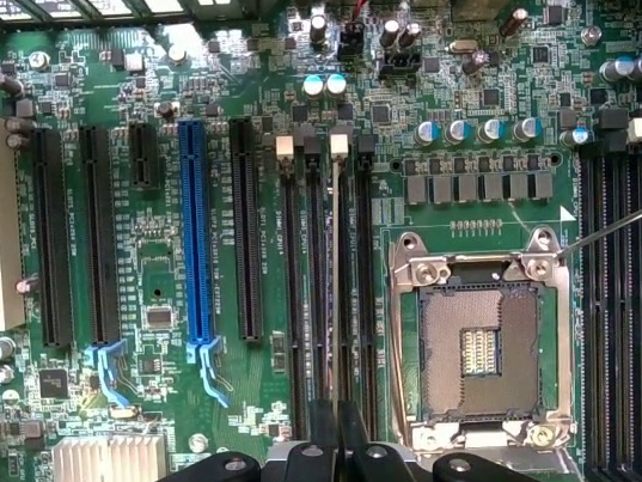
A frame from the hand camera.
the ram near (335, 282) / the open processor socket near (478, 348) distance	7 centimeters.
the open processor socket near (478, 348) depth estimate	20 centimeters.
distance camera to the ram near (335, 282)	20 centimeters.
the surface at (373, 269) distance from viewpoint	20 centimeters.
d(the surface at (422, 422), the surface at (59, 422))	16 centimeters.
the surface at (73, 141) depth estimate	19 centimeters.
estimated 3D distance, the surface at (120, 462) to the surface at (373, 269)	13 centimeters.
